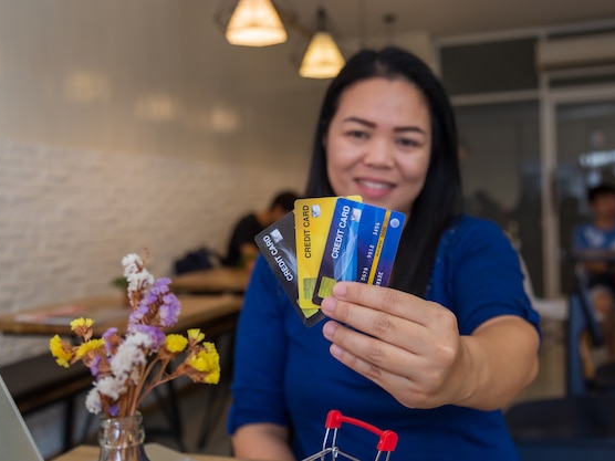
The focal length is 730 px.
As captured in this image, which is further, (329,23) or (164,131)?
(329,23)

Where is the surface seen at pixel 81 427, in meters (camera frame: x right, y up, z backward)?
(-1.38, -1.20, -4.44)

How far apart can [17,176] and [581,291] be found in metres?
2.97

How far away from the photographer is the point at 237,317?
4.67 m

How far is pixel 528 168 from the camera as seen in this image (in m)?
8.58

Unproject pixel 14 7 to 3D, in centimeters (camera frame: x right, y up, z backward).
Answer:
(-163, 125, -406)

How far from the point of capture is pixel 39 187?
4.19 meters

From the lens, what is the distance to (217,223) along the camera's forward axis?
21.3ft

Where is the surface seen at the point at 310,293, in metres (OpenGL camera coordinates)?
(0.00, -0.08, -0.86)

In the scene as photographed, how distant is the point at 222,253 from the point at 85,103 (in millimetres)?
2294

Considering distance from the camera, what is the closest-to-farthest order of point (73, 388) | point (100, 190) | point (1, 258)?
point (73, 388), point (1, 258), point (100, 190)

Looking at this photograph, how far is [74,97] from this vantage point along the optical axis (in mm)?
4548

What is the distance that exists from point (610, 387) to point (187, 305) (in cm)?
201

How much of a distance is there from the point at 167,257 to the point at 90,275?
1.05m

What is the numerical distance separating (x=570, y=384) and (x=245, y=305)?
72.1 inches

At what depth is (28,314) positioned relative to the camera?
3354 millimetres

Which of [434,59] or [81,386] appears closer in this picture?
[81,386]

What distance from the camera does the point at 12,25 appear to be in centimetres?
403

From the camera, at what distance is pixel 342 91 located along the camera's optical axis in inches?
56.8

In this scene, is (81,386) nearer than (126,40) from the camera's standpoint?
Yes

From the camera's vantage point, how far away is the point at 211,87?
653 centimetres

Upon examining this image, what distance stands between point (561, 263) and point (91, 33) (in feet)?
19.8

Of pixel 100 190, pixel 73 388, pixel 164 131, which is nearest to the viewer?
pixel 73 388
